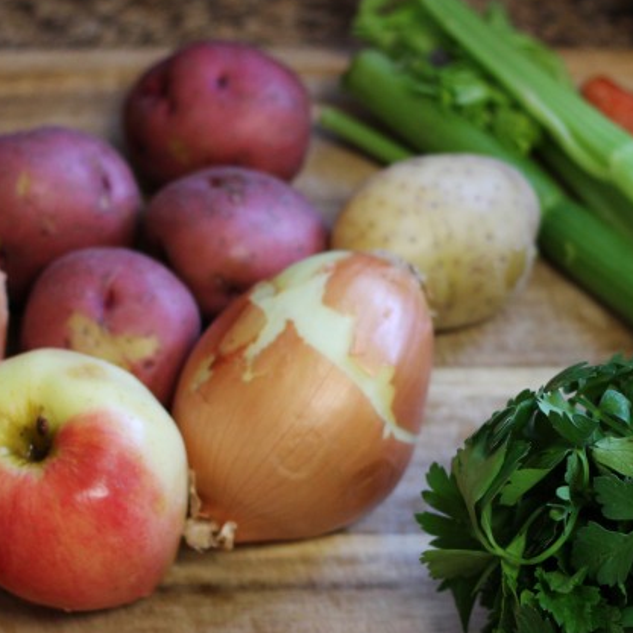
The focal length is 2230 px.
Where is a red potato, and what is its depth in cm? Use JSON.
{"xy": [35, 198], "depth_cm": 67.2}
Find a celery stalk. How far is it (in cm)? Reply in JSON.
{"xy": [559, 223], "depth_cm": 71.1}
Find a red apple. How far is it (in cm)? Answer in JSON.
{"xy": [62, 480], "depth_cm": 59.4}
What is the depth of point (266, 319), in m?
0.624
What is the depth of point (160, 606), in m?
0.630
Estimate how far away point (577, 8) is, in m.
0.826
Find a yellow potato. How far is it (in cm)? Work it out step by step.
Pixel: (448, 229)
Edges: (352, 193), (532, 261)
Size in pixels = √((532 - 352)² + (261 - 193)²) = 192 px
Actual size ≈ 5.8 cm
Depth = focal length × actual size / size in pixels = 2230 × 5.8 / 192 = 67.4 cm
